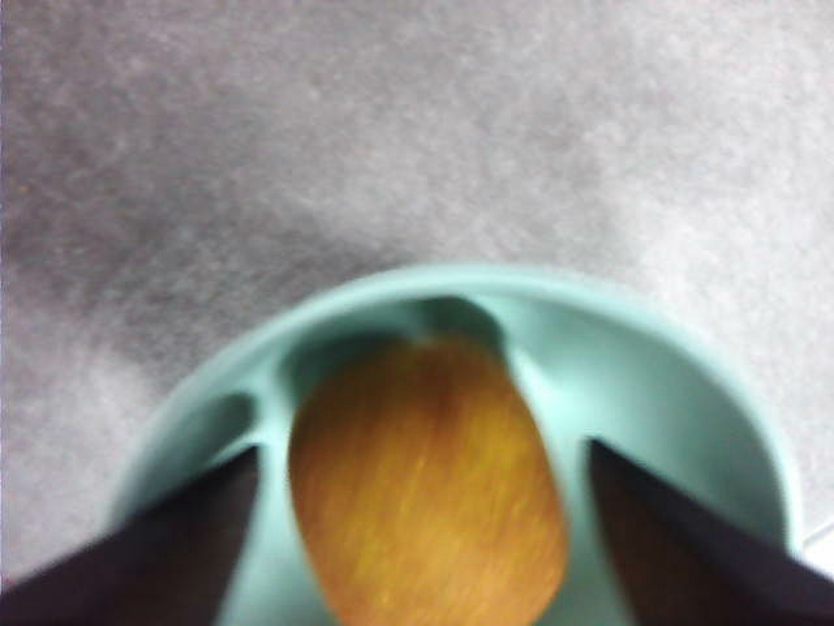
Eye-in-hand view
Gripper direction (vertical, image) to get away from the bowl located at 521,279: down.
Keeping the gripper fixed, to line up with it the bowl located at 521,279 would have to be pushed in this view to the left.
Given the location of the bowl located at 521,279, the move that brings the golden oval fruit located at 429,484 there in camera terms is 2 cm to the right, 4 cm up and 4 cm forward.
